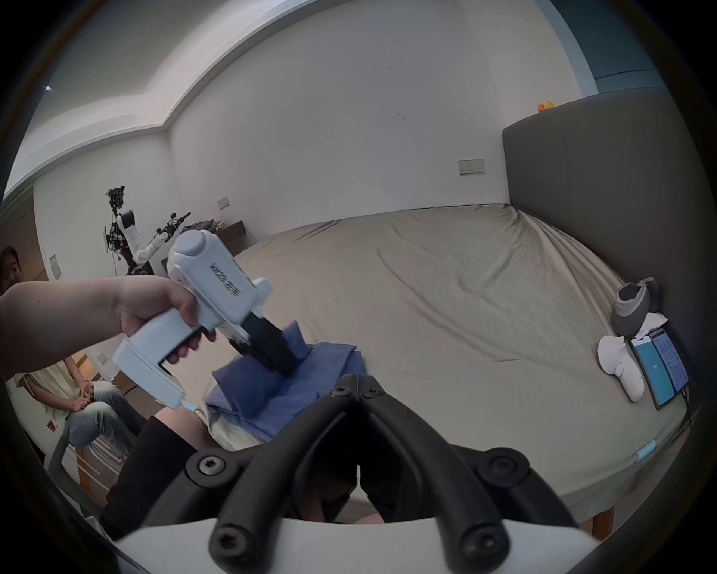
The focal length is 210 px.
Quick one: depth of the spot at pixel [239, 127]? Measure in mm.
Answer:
~1301mm
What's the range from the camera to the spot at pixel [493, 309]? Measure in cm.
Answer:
~36.1cm
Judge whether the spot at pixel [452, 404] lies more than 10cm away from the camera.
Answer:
yep
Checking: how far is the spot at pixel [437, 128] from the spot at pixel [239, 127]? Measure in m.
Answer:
~1.596m
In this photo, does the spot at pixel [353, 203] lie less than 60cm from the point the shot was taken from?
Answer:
nope
